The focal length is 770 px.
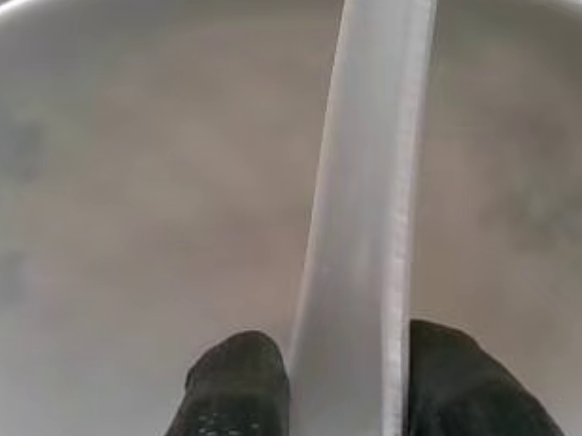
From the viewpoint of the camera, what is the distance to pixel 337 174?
10.1 centimetres

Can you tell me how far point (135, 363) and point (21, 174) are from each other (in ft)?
0.113

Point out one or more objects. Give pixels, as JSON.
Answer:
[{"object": "white spoon", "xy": [376, 138]}]

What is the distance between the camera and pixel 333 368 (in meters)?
0.092

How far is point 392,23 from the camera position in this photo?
0.099 meters

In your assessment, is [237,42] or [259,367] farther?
[237,42]

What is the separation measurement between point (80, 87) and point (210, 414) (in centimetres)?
6.5

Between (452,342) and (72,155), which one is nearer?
(452,342)

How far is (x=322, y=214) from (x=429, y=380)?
3.0 cm

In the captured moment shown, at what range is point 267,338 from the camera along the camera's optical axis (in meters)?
0.095

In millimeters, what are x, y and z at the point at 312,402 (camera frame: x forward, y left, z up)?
(92, -3, -23)

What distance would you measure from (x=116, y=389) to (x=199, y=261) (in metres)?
0.025

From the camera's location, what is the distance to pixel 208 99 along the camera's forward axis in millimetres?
122

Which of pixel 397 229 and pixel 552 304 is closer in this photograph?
pixel 397 229

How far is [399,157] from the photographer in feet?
0.312

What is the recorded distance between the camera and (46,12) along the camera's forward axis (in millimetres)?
114

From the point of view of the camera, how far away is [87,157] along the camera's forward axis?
0.393ft

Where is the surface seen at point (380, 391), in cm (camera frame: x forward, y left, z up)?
(8.5, -1.0, -2.0)
